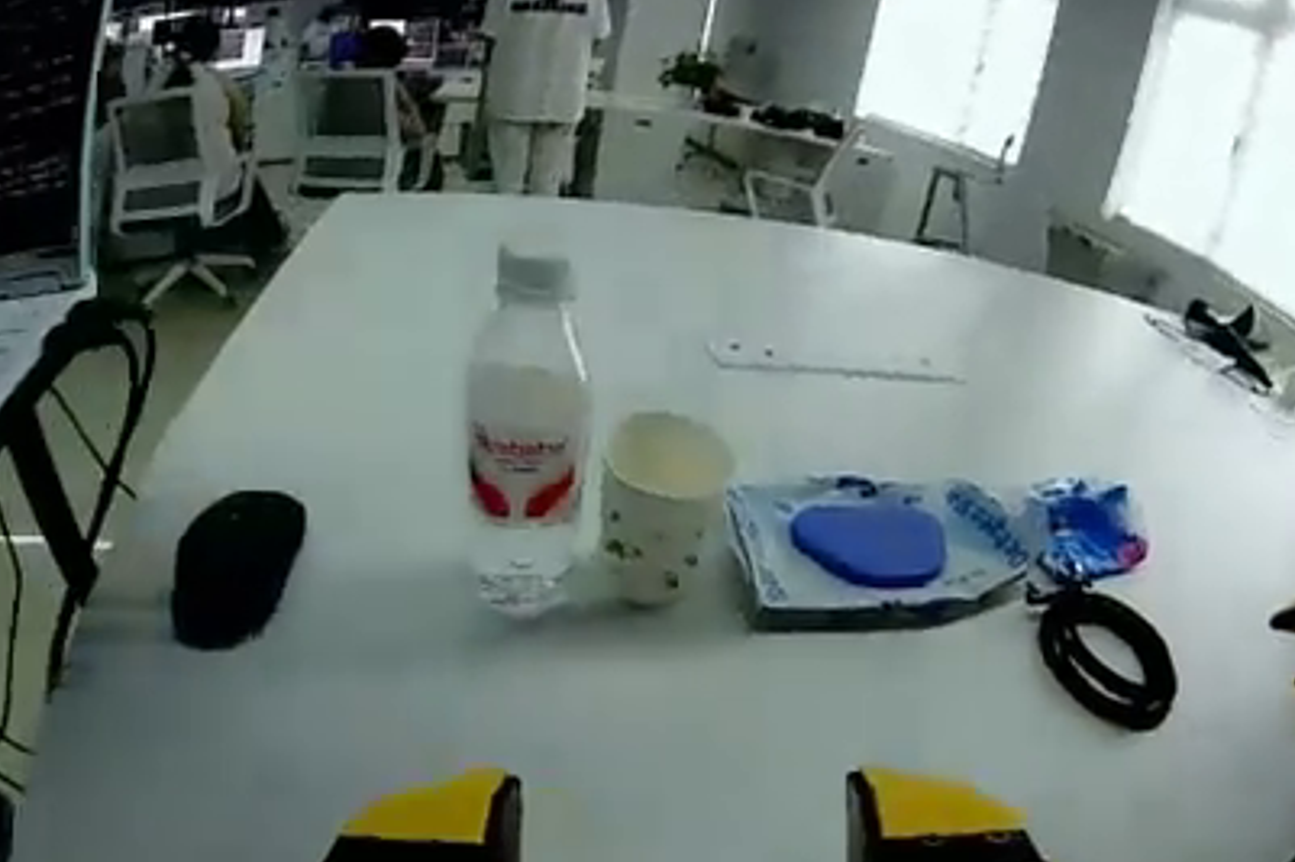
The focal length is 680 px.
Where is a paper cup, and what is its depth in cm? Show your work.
Pixel: (670, 466)
Opposite edges: (631, 602), (680, 418)
Size in the image = √((680 − 631)² + (602 − 418)²) = 190 px
Physical size ≈ 9.7 cm
Depth = focal length × physical size / size in the image = 680 × 9.7 / 190 = 34.7 cm
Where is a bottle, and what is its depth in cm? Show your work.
Pixel: (524, 389)
Opposite edges: (469, 431), (586, 431)
Size in the image = 586 − 469 = 117 px
Physical size ≈ 4.7 cm
Depth = focal length × physical size / size in the image = 680 × 4.7 / 117 = 27.3 cm
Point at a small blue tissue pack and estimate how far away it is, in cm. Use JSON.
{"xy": [847, 550], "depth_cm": 39.6}
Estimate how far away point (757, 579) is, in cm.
35.8
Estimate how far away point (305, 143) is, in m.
2.205
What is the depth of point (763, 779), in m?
0.275
